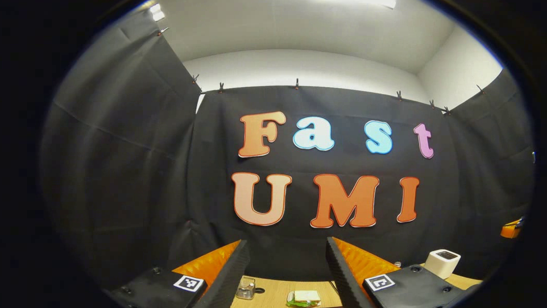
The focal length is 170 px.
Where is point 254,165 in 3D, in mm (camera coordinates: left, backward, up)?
(102, -884, -67)

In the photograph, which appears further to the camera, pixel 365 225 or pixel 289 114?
pixel 289 114

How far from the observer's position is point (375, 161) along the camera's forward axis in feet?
2.52

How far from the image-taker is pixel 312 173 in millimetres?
805

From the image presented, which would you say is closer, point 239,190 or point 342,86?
point 239,190

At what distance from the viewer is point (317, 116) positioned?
0.94m

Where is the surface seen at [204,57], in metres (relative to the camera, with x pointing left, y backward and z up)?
(1.415, -2.601, 2.246)

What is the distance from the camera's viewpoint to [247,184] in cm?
84.2

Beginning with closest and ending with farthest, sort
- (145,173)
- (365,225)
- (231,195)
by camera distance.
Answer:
1. (145,173)
2. (365,225)
3. (231,195)

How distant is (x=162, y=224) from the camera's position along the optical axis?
58.7cm

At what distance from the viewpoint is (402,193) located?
678 millimetres

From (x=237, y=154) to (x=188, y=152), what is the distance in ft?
1.05

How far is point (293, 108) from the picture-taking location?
99.4 centimetres

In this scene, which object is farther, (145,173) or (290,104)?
(290,104)

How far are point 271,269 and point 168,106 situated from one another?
1.14 metres

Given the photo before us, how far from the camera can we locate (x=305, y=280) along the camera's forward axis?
24.06 inches

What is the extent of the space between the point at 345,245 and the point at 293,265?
30.23 inches

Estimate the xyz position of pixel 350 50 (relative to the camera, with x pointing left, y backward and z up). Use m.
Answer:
(-1.233, -2.039, 2.031)

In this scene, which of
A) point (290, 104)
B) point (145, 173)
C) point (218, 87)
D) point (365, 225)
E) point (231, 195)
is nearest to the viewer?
point (145, 173)

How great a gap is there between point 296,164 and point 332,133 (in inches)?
11.37

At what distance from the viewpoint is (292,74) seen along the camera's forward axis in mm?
2043

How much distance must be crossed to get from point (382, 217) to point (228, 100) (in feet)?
4.22

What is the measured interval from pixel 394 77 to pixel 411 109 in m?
1.76
